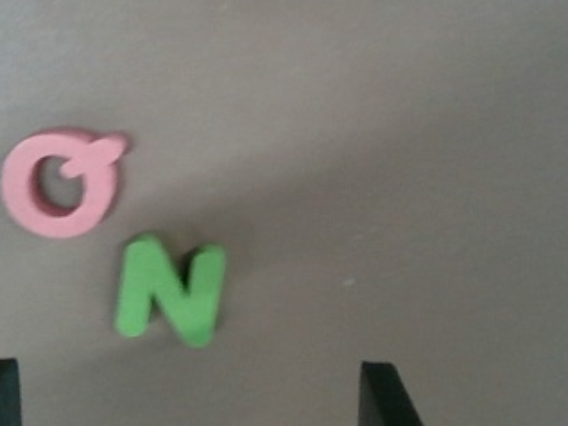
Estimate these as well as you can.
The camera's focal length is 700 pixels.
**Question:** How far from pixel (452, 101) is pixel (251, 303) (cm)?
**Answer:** Approximately 8.8 centimetres

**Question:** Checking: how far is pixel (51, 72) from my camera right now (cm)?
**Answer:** Approximately 19.8 centimetres

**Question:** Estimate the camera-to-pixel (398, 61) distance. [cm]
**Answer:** Approximately 20.5 centimetres

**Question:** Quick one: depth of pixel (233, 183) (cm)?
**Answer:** Approximately 21.2 centimetres

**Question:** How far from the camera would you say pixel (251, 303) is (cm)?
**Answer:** Approximately 22.4 centimetres

